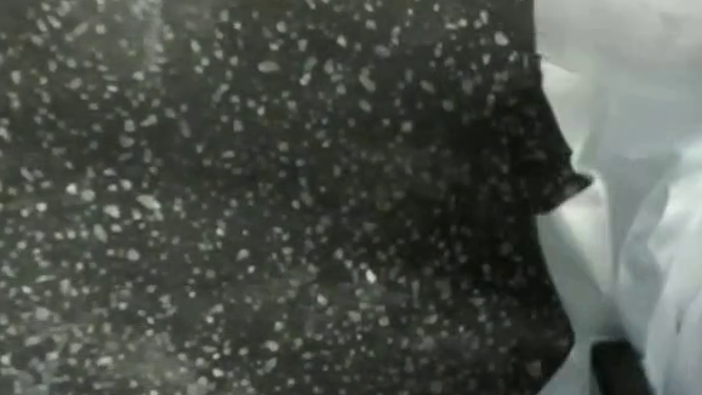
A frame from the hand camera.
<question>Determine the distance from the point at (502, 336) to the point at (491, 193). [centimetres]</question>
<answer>3.3 cm</answer>
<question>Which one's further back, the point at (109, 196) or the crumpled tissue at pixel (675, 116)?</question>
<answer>the point at (109, 196)</answer>
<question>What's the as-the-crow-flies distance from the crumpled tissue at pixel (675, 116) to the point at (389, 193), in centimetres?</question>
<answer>6.3 cm</answer>
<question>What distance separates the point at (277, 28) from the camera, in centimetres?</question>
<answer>17.8 cm</answer>
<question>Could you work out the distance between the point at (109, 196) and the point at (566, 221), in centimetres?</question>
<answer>9.1 cm</answer>
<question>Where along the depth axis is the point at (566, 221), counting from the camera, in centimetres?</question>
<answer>17.1 cm</answer>
